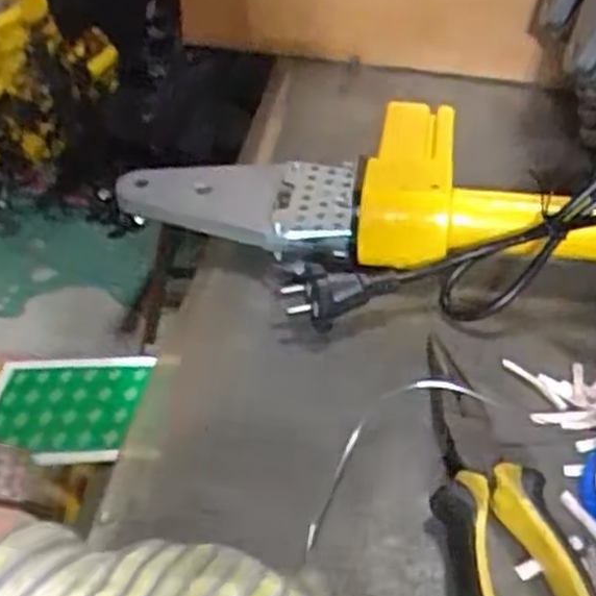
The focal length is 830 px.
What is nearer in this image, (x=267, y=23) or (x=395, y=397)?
(x=395, y=397)

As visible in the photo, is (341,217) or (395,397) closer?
(395,397)

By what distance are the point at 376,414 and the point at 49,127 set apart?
74.99 inches

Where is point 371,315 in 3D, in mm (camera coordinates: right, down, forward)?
(38, 9, 424)

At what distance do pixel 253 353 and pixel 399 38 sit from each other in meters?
0.359

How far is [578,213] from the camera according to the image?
0.387 metres

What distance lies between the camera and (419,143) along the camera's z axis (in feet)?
1.482

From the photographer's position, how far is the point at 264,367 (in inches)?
15.38

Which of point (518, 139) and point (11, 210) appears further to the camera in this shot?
point (11, 210)

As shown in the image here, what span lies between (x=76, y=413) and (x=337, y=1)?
1.301ft

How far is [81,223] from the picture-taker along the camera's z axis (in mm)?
1980

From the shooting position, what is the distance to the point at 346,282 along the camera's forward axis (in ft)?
1.319

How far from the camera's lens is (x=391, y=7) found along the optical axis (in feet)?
2.008

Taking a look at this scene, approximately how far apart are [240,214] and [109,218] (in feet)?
5.232

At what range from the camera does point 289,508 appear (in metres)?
0.324

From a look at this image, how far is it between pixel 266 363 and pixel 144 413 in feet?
0.197

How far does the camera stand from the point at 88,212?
2.005 m

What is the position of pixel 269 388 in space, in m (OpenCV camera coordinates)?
(-0.013, 0.041, 0.379)

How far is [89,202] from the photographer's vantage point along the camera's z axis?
2.017 metres

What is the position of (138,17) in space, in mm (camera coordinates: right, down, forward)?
(-214, -378, 1143)

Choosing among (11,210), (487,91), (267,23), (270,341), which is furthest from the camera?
(11,210)

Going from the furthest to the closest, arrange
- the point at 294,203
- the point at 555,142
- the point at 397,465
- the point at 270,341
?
the point at 555,142 → the point at 294,203 → the point at 270,341 → the point at 397,465

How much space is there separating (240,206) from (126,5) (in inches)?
31.97
